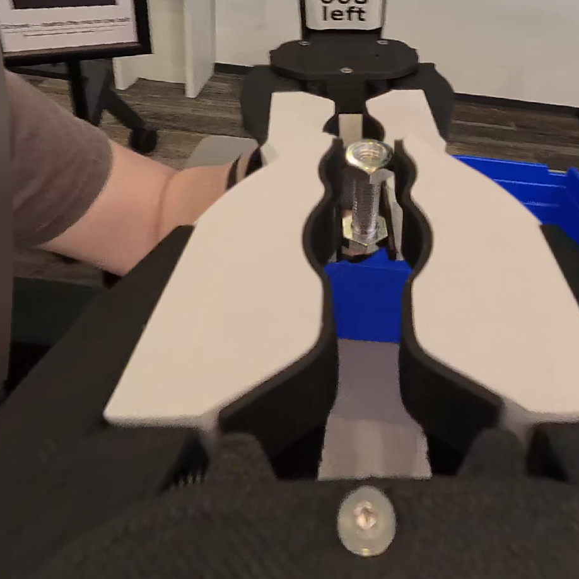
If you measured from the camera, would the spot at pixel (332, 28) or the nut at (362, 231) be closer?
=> the nut at (362, 231)
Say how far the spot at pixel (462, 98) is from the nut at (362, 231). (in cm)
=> 301.4 cm
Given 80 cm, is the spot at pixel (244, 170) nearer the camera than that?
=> yes
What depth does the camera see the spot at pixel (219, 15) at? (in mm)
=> 2646 mm
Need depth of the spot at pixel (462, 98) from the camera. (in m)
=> 2.744 m
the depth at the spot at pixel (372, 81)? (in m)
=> 0.211 m
